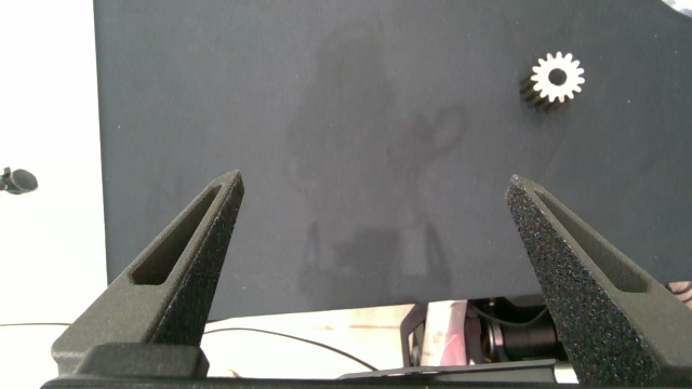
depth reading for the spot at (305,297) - 31.7 cm
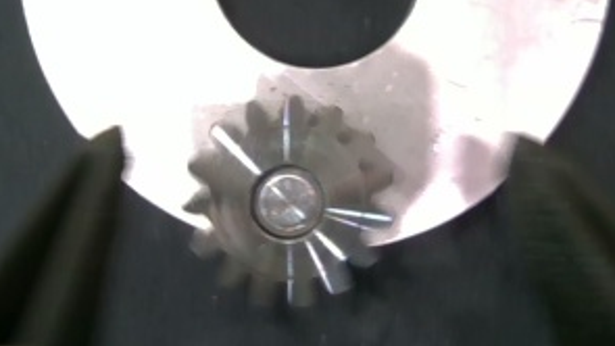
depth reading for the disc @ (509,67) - 15.9 cm
